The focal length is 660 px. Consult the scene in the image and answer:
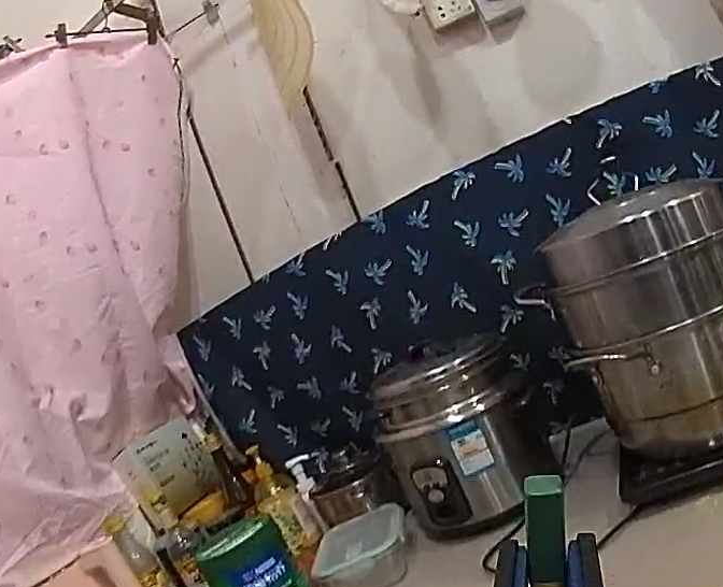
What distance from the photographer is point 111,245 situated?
1.27 meters

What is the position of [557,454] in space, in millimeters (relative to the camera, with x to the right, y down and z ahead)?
(334, 276, 1087)

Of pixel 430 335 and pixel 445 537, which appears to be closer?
pixel 445 537

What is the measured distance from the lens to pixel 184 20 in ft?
4.76

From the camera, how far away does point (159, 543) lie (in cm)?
113.2

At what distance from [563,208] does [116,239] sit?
86.4cm

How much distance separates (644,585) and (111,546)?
2.058ft

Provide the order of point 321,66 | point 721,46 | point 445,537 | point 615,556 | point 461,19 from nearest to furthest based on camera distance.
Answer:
point 615,556 → point 445,537 → point 721,46 → point 461,19 → point 321,66

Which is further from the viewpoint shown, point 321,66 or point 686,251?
point 321,66

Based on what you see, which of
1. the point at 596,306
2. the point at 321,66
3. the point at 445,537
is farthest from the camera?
the point at 321,66

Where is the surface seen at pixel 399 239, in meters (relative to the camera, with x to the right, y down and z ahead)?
(0.067, -0.098, 1.207)

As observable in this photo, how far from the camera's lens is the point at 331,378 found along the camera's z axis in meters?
1.32

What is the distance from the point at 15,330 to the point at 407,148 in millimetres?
815

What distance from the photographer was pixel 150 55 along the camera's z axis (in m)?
1.39

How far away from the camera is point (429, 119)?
1.28 m

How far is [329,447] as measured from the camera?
1381 millimetres

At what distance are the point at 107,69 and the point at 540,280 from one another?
1.01 meters

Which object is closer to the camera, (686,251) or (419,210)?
(686,251)

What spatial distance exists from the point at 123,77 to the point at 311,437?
0.88m

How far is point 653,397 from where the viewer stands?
73.4 cm

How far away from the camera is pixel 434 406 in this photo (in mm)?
937

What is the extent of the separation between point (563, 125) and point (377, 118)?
0.40 metres

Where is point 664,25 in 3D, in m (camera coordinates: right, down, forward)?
(0.530, -0.530, 1.100)
